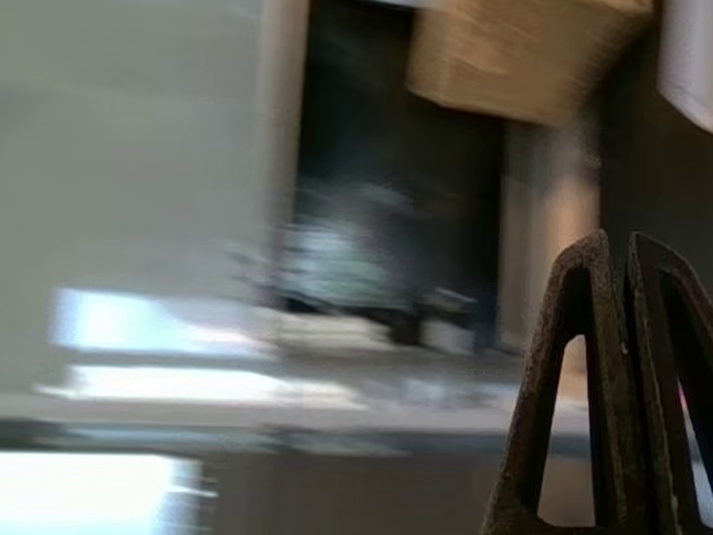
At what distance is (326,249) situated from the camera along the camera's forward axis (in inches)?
38.14

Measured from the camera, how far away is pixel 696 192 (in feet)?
1.93

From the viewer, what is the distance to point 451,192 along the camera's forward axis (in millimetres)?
971

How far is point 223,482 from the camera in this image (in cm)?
67.6

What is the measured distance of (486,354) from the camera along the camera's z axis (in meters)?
0.96

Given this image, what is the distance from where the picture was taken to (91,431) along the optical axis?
674mm

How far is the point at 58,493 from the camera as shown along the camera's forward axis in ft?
2.17
